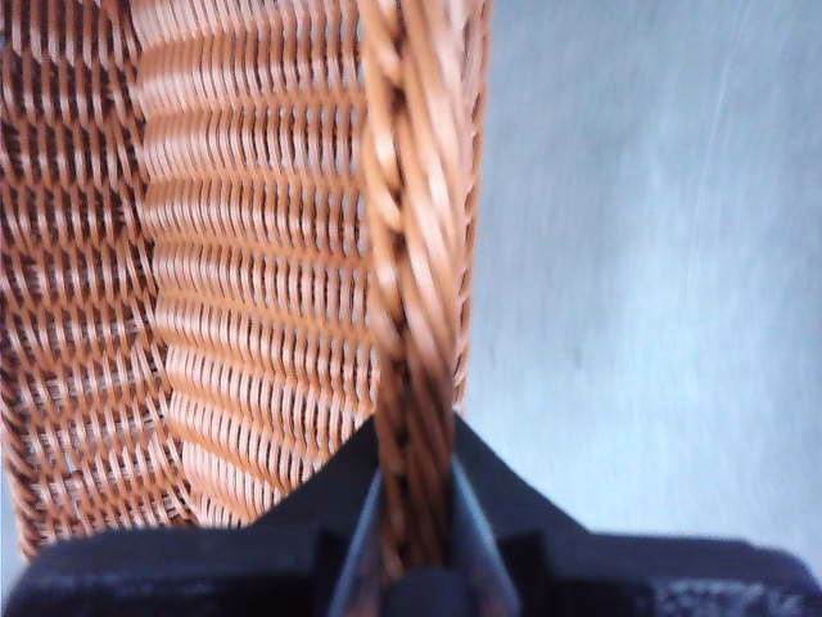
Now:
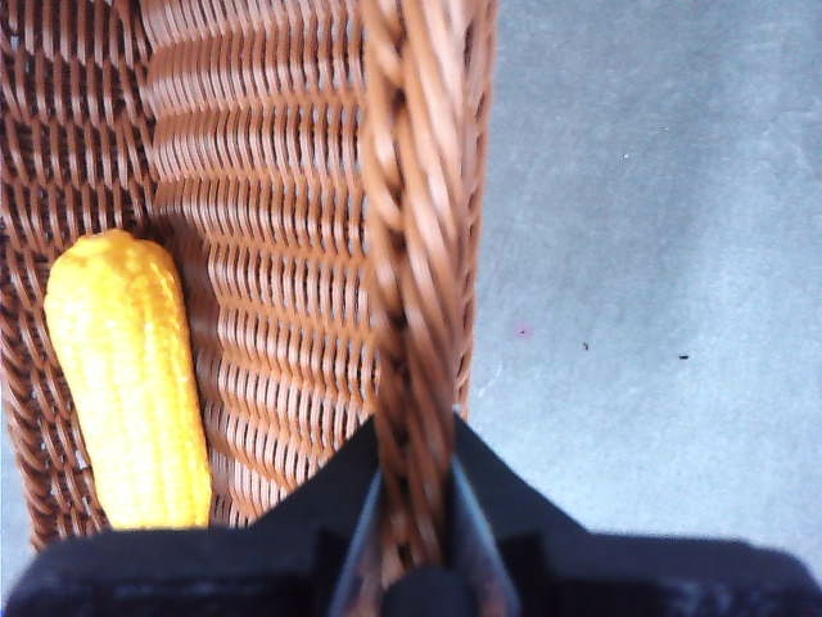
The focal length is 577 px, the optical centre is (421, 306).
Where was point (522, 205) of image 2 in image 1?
hidden
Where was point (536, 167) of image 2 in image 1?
hidden
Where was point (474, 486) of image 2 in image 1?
on the gripper
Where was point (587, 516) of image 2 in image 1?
hidden
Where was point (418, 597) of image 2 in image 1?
on the gripper
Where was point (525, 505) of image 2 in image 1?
on the gripper
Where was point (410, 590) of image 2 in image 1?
on the gripper
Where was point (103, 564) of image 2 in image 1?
on the gripper
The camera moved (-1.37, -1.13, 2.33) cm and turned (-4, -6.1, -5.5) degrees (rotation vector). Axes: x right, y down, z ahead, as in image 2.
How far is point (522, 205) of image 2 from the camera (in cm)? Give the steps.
In image 1: hidden, so can't triangulate
Estimated depth ≈ 35.3 cm
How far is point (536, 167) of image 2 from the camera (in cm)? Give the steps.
In image 1: hidden, so can't triangulate
Estimated depth ≈ 35.1 cm
